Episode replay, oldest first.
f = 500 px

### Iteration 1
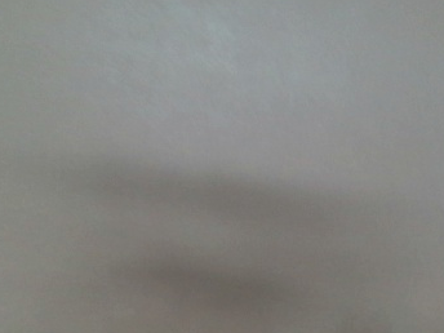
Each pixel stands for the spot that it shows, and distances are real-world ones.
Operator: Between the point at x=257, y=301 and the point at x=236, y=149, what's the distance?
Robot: It comes to 154 mm.

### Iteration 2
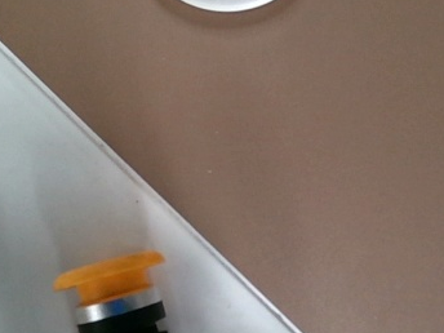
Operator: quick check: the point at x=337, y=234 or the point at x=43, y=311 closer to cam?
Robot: The point at x=43, y=311, I think.
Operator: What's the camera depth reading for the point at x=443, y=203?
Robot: I'd say 413 mm.
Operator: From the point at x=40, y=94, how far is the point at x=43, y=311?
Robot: 93 mm or so.

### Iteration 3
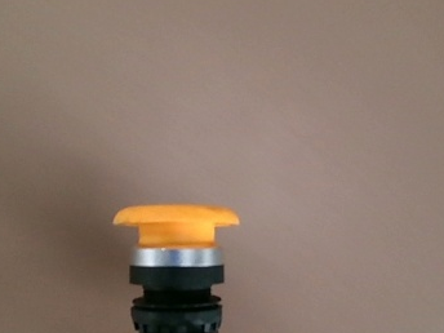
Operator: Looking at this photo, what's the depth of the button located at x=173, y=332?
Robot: Close to 135 mm.
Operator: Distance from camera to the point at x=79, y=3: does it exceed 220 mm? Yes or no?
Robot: Yes.
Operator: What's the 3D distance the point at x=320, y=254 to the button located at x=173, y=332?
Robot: Somewhere around 257 mm.

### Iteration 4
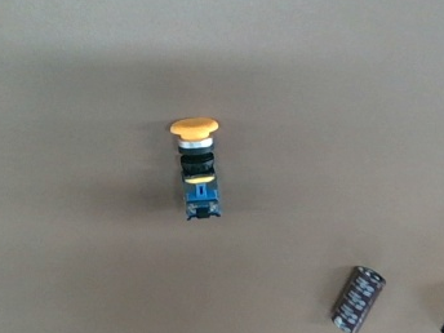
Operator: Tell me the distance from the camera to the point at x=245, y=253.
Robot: Close to 468 mm.
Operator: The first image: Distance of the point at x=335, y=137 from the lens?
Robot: Depth: 474 mm.
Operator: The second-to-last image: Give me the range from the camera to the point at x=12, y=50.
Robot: About 360 mm from the camera.
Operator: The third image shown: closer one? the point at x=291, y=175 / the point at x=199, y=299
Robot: Pretty sure it's the point at x=199, y=299.
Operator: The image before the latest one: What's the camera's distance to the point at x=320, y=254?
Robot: Depth: 375 mm.
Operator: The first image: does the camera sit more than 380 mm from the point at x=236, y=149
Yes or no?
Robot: Yes.
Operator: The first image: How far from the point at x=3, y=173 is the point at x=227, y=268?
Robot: The distance is about 236 mm.
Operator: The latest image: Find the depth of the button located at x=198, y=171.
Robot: Close to 408 mm.
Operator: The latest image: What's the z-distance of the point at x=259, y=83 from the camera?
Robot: Its depth is about 423 mm.
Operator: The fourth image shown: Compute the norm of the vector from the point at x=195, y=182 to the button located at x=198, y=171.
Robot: My estimate is 10 mm.
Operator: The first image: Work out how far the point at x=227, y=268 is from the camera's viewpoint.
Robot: About 488 mm.
